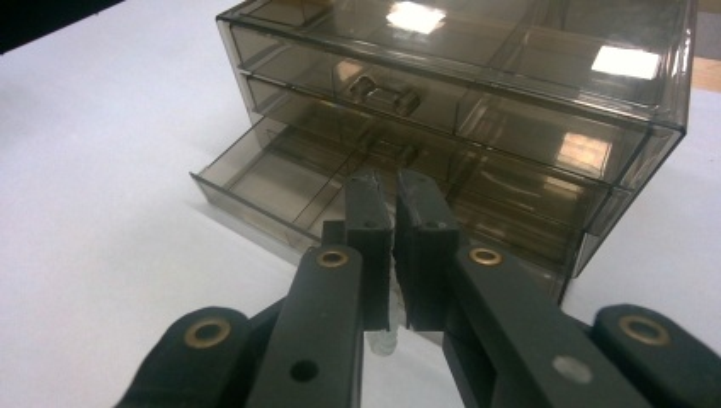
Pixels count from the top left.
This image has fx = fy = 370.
[request] Can the camera see the bottom drawer right now? Answer yes or no.
[reply] Yes.
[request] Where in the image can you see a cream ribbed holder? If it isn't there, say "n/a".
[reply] n/a
